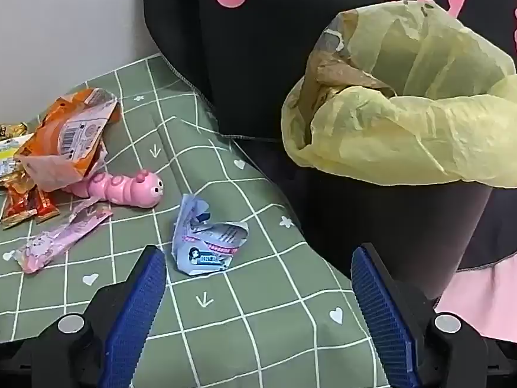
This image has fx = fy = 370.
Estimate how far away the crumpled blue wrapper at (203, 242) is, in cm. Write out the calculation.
Real span ≈ 6.0 cm
Edges: (174, 223), (232, 261)
Span in pixels = sqrt((232 - 174)^2 + (261 - 223)^2) = 69 px
Depth = focal length * real span / span in pixels = 370 * 6.0 / 69 = 32.2 cm
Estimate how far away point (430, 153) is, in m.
0.23
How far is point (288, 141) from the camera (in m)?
0.35
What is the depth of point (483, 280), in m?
0.43
